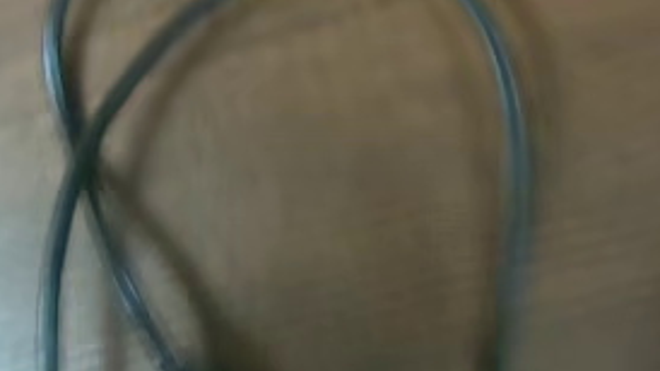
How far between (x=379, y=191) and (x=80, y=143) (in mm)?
52

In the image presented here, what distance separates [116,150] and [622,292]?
87 mm

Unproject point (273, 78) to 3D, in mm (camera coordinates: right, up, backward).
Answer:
(-10, 18, -133)

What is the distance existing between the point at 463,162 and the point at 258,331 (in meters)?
0.044

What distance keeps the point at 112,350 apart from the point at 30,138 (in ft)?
0.131

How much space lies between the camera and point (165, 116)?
134mm

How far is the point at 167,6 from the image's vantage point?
0.135 metres

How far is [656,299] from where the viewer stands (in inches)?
5.07

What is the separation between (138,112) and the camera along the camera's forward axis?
134 mm

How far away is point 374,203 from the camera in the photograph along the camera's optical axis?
0.131 meters

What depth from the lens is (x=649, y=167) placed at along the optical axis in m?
0.130

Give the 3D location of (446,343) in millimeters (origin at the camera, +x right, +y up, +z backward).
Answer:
(19, -25, -130)

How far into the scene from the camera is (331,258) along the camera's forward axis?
131 mm

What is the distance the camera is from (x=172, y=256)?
13.2cm

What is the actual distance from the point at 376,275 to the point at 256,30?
0.046 meters

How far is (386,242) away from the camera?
0.131 m

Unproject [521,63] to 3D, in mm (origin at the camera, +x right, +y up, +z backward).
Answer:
(31, 20, -132)

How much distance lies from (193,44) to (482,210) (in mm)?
56
